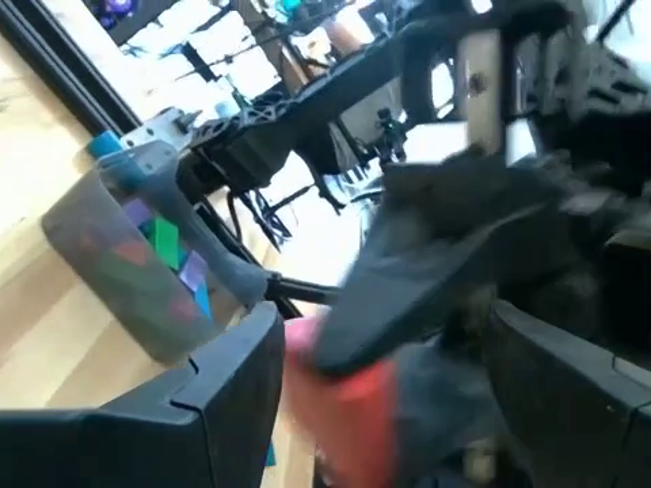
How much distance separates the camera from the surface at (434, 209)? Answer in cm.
Approximately 13.2 cm.

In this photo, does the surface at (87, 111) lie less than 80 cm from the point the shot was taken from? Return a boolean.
true

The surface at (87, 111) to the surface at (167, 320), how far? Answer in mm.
They're about 260 mm apart.

